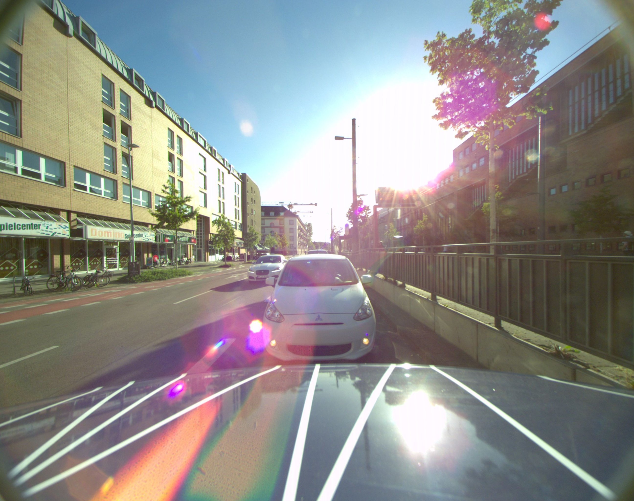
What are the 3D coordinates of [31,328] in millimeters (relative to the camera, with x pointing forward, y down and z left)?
(5598, 1886, 7207)

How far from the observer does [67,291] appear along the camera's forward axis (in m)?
11.3

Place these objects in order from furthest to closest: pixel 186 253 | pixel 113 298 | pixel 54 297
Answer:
pixel 186 253 → pixel 54 297 → pixel 113 298

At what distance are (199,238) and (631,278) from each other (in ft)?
131

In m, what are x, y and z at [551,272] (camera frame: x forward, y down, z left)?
(11.34, 0.97, -11.87)

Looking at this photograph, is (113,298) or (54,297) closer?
(113,298)

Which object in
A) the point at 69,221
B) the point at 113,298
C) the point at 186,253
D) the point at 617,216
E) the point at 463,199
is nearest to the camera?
the point at 113,298

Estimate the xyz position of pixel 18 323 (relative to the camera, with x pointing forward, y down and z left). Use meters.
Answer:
(6.07, 1.92, 8.17)

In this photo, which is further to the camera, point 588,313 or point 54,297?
point 54,297

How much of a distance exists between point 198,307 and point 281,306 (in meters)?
5.24

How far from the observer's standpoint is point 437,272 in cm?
378

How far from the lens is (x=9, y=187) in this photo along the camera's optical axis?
1254 centimetres

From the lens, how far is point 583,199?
2270cm

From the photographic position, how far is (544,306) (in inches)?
78.2

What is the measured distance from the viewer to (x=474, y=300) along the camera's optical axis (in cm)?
284

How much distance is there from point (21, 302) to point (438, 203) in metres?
59.8

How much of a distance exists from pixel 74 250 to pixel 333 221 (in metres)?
35.0

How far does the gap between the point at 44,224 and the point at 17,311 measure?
9875mm

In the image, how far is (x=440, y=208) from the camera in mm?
51527

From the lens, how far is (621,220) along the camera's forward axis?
18.5 metres

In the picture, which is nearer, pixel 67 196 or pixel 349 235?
pixel 67 196

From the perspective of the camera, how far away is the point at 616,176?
20.2m

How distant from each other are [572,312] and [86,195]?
24.9 metres
